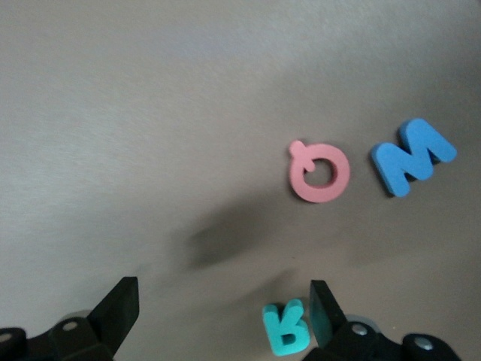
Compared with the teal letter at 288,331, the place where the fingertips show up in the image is higher.
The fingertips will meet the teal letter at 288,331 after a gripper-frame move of 3.8 cm right, 2.9 cm down and 1.1 cm forward.
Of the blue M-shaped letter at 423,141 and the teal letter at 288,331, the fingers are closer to the teal letter.
